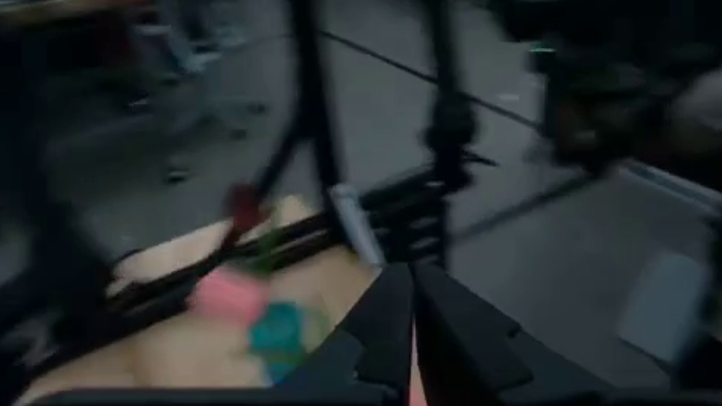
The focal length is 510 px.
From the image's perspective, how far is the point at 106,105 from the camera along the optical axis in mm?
2820

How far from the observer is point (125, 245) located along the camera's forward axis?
2.251 metres

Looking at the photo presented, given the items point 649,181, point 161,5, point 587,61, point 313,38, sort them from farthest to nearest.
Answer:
point 161,5
point 649,181
point 313,38
point 587,61

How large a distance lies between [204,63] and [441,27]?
2.475m

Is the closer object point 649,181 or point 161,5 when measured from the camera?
point 649,181

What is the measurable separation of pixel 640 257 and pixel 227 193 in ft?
6.084

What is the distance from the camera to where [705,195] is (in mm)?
2080

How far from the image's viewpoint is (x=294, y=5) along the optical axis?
1.961 ft

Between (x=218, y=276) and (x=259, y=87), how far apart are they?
3520 mm

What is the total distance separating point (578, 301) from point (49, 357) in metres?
1.583

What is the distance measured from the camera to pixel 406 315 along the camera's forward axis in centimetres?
7.9

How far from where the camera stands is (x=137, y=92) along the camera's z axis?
2919 millimetres

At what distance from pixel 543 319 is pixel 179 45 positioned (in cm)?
233.7

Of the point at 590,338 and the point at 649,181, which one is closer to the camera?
the point at 590,338

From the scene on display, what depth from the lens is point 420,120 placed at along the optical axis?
3010mm

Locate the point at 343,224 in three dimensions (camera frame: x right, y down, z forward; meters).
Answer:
(-0.027, 0.033, 0.777)

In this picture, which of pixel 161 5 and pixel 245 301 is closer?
pixel 245 301

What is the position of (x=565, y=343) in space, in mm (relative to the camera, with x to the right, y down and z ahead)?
(655, 448, 1591)

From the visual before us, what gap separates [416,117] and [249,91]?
1313 mm

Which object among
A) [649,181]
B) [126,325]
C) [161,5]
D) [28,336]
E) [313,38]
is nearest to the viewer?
[28,336]

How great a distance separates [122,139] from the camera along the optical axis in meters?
3.034

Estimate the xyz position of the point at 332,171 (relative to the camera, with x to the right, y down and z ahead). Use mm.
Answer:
(-42, -45, 739)

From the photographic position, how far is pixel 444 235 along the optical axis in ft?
2.968
